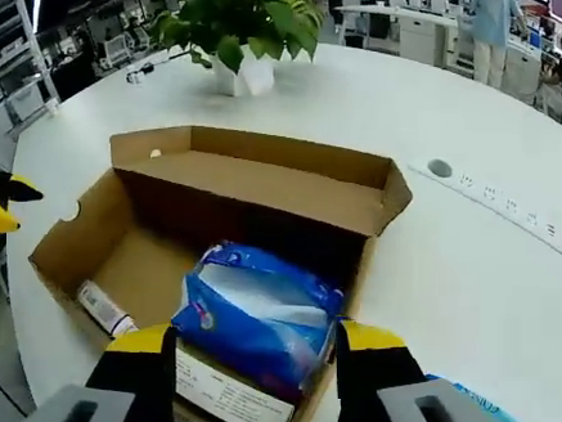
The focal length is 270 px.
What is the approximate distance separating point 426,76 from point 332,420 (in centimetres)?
82.6

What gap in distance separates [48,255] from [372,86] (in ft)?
2.267

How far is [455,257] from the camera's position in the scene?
0.251 m

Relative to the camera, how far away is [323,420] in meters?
0.164

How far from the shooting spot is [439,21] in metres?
1.919

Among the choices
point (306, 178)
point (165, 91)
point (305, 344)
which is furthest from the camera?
point (165, 91)

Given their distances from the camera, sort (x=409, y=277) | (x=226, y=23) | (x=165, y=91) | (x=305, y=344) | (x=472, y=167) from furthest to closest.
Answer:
(x=165, y=91)
(x=226, y=23)
(x=472, y=167)
(x=409, y=277)
(x=305, y=344)

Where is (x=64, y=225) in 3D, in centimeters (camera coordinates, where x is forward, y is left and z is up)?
(22.2, 22.9, -1.6)

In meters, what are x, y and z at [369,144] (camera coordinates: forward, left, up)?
(0.407, -0.142, 0.104)

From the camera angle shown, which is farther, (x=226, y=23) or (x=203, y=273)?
(x=226, y=23)

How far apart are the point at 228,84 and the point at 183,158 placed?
0.306m

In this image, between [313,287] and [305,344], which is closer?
[305,344]

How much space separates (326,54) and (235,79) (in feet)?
1.484

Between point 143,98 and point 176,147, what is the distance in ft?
1.672

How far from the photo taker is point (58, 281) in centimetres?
21.8

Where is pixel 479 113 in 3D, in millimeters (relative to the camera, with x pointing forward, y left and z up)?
(479, -469, 221)

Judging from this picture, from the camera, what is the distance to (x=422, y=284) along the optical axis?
0.778ft

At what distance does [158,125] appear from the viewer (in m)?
0.539

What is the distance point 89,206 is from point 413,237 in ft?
1.194

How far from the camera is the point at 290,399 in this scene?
154 mm

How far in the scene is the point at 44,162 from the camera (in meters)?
0.535

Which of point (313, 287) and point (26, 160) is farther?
point (26, 160)

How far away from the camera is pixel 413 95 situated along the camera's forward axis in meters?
0.540
